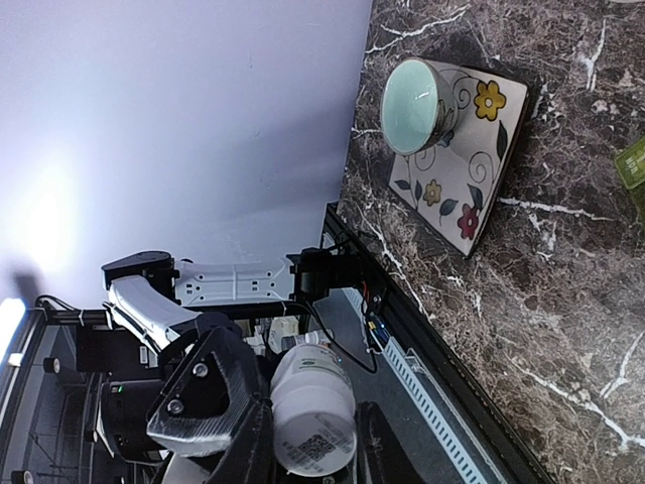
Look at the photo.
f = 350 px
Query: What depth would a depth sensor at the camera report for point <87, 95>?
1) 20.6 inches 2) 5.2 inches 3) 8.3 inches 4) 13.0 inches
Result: 1
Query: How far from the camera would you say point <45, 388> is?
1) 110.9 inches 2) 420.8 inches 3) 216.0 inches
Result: 1
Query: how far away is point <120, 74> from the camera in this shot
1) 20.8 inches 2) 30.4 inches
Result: 1
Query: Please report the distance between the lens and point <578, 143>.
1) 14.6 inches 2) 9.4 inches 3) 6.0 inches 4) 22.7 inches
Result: 2
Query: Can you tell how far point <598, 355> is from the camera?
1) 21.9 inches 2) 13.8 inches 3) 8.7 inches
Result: 3
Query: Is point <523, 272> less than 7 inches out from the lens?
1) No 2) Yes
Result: 1
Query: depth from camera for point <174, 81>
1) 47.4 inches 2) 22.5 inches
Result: 2
